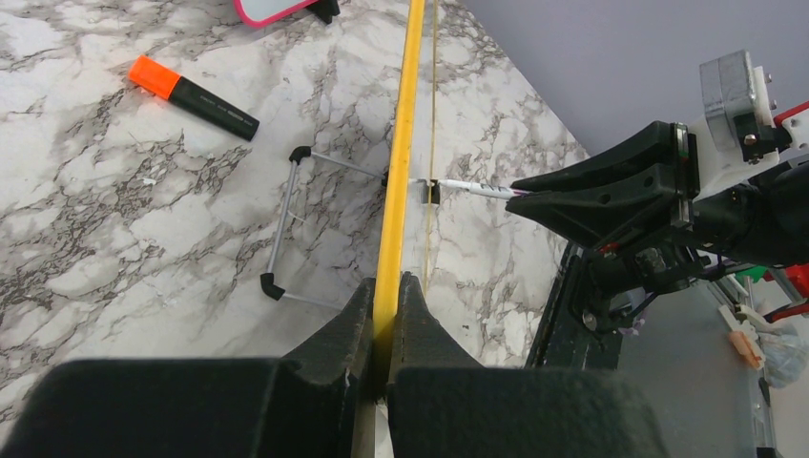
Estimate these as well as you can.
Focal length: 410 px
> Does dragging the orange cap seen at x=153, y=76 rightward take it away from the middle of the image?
no
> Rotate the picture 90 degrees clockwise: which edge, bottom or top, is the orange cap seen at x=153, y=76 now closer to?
top
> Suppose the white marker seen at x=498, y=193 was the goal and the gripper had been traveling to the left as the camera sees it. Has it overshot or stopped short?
overshot
